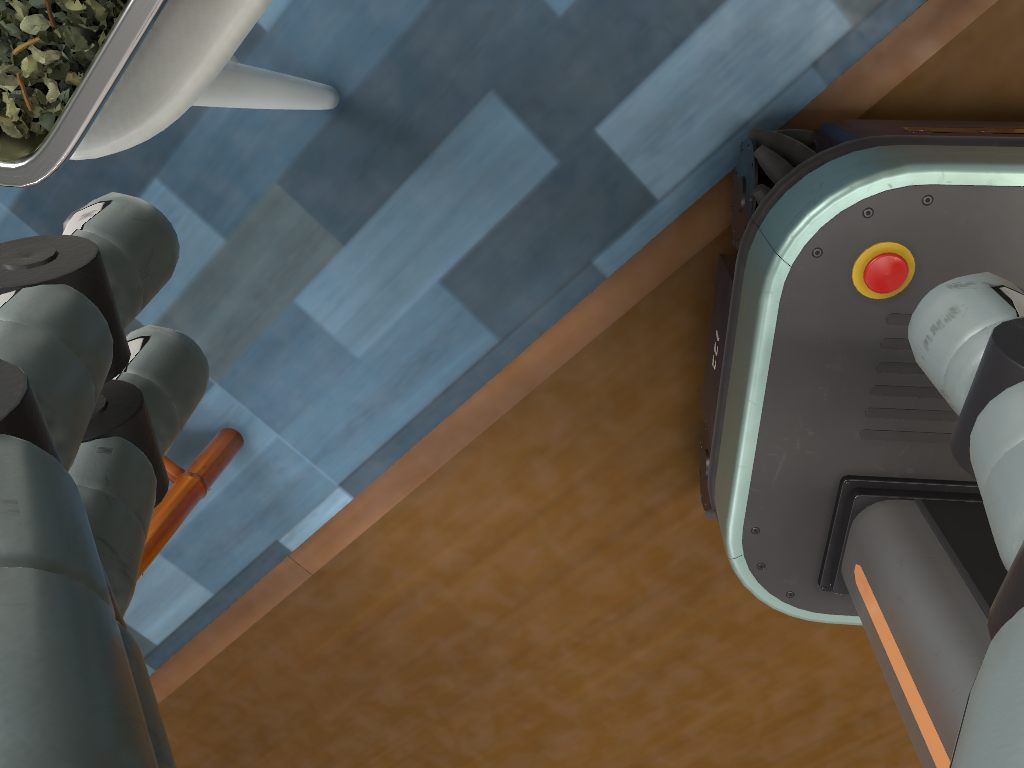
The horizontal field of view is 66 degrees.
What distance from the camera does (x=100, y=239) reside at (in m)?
0.108

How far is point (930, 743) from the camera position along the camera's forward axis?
1.808 ft

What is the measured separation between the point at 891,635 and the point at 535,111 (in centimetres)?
60.5

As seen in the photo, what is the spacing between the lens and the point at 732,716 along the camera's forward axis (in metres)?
1.215

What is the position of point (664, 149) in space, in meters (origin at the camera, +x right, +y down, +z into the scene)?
(0.164, -0.253, 0.856)

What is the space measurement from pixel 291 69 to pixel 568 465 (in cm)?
57.5

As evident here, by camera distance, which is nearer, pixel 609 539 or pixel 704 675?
pixel 609 539

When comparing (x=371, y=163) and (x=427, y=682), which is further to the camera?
(x=427, y=682)

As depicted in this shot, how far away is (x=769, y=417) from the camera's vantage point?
2.322ft

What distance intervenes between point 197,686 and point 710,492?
0.933m

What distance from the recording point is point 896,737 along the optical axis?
120.2cm

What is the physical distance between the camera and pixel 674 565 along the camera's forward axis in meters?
1.100

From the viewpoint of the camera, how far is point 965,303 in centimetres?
11.7

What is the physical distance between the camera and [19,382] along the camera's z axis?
0.245 feet

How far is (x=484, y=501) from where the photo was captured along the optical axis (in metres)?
1.083

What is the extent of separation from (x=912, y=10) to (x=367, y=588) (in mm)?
982

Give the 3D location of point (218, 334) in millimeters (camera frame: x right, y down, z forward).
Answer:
(-372, -63, 1008)

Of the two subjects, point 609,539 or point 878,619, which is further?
point 609,539

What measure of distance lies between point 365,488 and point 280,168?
0.435 metres

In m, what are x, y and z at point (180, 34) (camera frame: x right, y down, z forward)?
(-0.172, -0.181, 0.413)

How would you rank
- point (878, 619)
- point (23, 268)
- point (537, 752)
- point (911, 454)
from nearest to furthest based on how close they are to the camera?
1. point (23, 268)
2. point (878, 619)
3. point (911, 454)
4. point (537, 752)

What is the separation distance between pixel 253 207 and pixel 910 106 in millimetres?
724

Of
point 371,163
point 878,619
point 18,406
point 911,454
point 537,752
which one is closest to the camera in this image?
point 18,406
